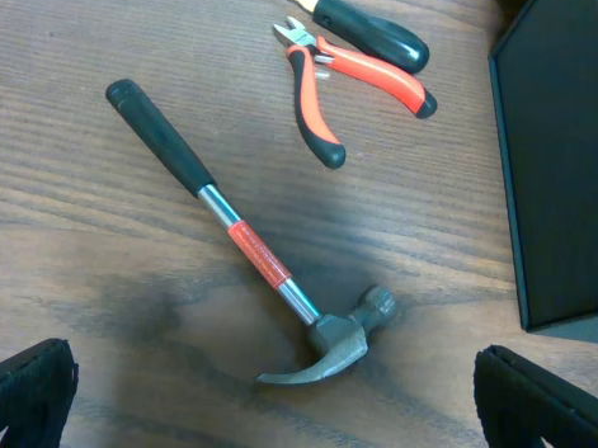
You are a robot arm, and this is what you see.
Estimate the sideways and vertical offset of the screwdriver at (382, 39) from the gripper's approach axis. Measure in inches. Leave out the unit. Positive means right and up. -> [2.4, 2.4]
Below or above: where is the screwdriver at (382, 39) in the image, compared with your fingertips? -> above
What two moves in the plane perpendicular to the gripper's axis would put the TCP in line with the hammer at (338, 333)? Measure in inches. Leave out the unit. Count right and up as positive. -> [1.0, -1.6]
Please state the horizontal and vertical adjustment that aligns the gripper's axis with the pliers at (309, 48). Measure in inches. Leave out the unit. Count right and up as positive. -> [0.7, 2.2]
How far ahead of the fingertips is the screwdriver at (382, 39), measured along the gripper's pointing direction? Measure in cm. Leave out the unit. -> 19.4
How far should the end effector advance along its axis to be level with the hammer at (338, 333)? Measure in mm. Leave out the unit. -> 58
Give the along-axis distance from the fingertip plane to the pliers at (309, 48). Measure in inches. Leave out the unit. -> 7.5
